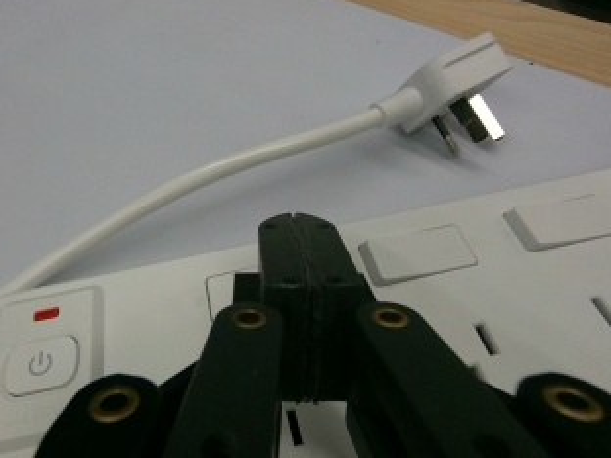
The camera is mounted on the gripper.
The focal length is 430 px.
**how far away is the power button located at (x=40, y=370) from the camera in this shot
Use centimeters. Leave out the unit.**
10.4

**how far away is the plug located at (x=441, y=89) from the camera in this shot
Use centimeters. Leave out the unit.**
15.1

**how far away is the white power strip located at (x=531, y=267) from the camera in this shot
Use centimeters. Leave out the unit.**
11.4

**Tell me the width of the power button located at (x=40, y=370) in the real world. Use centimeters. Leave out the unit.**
1.8

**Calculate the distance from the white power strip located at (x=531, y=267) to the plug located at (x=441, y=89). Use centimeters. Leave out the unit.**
7.1

